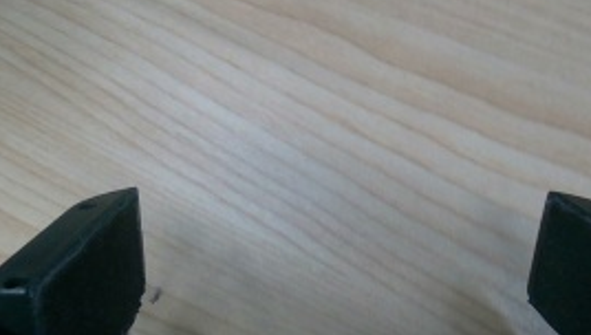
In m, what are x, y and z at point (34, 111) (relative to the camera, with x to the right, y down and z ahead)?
(-0.079, -0.017, 0.144)

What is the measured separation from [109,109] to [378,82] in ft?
0.267

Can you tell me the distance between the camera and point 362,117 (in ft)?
0.459

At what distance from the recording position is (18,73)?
15.2 cm

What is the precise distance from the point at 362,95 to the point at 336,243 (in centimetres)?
4.8

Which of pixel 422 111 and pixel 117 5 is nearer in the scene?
pixel 422 111

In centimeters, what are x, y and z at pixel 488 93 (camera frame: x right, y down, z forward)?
(5.7, -2.2, 14.4)

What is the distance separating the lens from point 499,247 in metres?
0.118

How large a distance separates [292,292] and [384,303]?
0.072 ft

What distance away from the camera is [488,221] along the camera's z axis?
0.400 ft

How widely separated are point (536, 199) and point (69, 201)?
0.124m

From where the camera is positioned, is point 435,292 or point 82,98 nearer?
point 435,292

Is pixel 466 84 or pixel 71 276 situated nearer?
pixel 71 276

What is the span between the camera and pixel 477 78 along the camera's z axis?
0.482 ft

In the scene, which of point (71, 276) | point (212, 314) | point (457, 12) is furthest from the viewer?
point (457, 12)

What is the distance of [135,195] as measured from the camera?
8.9 cm

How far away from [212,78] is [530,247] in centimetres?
10.1

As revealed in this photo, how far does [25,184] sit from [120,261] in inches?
2.68

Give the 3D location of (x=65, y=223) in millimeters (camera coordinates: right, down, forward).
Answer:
(-37, 9, 76)

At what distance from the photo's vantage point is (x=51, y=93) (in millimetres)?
148

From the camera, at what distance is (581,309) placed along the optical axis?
0.079 m

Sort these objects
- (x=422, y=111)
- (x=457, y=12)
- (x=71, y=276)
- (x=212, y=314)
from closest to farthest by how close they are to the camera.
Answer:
(x=71, y=276)
(x=212, y=314)
(x=422, y=111)
(x=457, y=12)

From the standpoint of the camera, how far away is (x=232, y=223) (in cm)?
12.3
